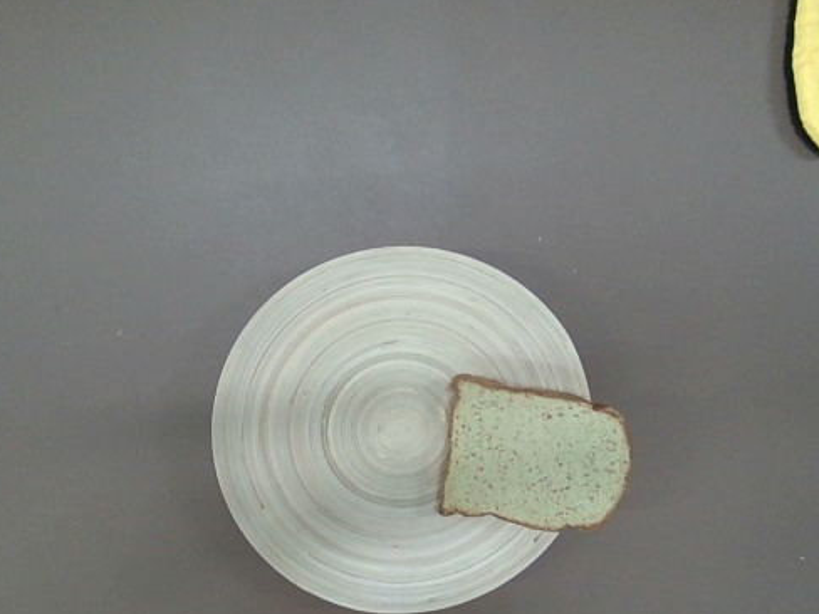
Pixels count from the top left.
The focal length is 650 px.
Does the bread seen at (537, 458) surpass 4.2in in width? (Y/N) Y
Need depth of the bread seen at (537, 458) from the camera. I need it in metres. 0.508m
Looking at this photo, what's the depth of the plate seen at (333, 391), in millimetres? 528mm
